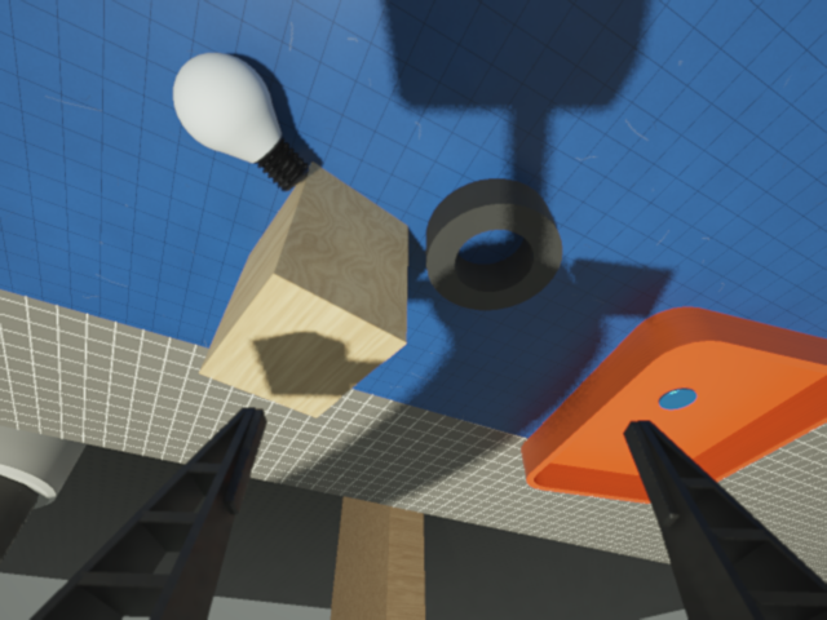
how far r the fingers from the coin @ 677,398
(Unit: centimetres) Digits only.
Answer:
22.9
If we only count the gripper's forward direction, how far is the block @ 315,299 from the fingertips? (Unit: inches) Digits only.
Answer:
1.3
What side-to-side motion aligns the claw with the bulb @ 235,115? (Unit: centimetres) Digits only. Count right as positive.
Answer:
-6.1
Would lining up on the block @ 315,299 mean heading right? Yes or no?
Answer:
no
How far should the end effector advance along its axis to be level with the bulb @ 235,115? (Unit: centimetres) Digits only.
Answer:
7.1
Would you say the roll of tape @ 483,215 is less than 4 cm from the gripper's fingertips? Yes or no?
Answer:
no
